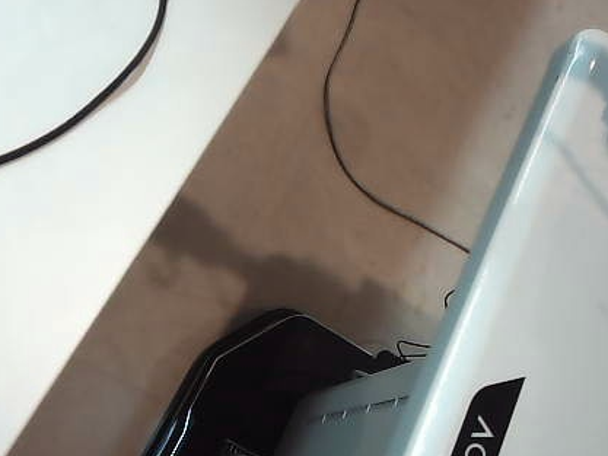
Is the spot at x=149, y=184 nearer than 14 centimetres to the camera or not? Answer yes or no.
No
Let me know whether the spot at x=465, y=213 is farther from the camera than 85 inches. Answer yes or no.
No
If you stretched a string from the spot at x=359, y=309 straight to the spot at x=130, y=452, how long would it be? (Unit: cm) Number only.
45.7
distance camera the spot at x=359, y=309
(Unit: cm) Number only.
118.1
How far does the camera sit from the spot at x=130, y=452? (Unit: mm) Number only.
977
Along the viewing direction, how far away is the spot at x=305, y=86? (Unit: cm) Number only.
125.3
